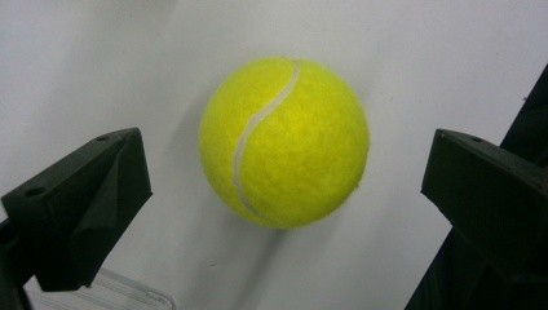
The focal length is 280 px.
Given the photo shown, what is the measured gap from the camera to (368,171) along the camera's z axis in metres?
0.155

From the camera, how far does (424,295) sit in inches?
6.55

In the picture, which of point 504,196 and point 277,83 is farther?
point 277,83

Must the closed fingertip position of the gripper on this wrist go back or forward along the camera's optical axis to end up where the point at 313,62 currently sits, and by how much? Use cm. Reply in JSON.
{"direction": "forward", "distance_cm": 3.8}

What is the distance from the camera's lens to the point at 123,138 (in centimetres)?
7.5

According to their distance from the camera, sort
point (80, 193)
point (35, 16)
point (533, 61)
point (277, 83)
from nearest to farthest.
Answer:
point (80, 193)
point (277, 83)
point (35, 16)
point (533, 61)

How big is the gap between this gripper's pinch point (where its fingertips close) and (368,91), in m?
0.069

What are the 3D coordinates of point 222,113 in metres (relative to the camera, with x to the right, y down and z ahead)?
(-0.017, -0.014, 0.092)

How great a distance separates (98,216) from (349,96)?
0.082 m

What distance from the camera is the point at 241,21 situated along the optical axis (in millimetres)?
140

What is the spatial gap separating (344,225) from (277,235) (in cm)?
3.8

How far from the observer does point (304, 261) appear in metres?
0.157

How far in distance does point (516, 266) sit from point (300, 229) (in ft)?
0.333

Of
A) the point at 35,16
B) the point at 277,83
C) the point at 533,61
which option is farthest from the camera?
the point at 533,61

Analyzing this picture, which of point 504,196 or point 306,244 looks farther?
point 306,244

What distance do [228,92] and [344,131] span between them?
4.1cm

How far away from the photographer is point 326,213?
0.099 m

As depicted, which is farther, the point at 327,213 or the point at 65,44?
the point at 65,44

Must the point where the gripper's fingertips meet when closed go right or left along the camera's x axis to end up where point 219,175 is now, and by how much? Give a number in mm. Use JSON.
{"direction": "left", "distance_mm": 23}

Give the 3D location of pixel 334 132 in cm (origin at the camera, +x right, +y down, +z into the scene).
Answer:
(1.8, -0.7, 8.7)

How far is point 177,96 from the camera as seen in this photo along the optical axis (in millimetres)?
141

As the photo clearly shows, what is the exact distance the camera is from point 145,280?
0.150 metres

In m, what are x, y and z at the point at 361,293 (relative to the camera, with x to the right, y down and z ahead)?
(0.051, 0.081, 0.163)

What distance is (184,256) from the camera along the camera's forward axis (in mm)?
151

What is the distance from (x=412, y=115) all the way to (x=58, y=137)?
7.24 inches

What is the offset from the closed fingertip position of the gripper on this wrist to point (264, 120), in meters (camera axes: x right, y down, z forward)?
(-0.008, -0.006, -0.023)

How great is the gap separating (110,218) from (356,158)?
0.241 ft
